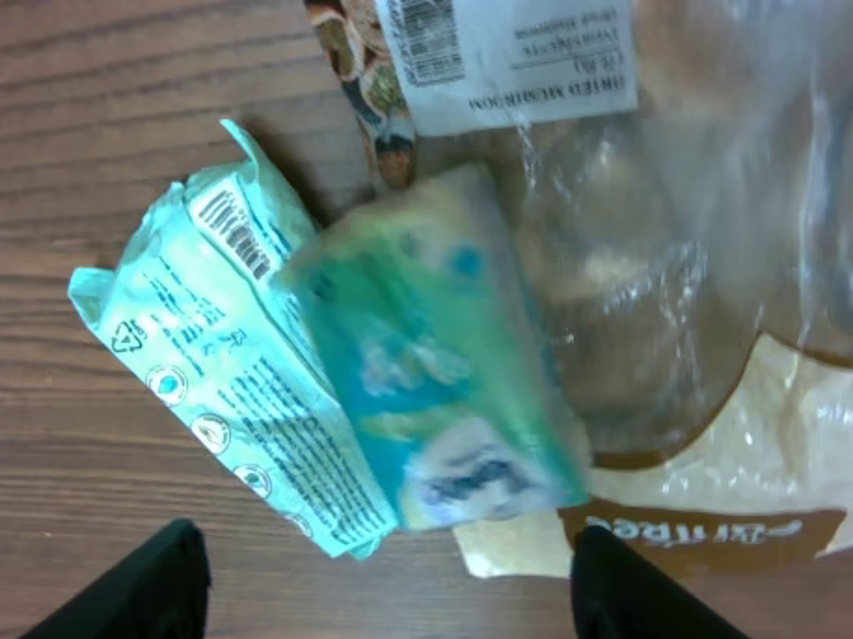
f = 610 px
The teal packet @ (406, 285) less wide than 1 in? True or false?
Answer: false
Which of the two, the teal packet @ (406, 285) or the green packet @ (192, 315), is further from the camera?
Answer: the green packet
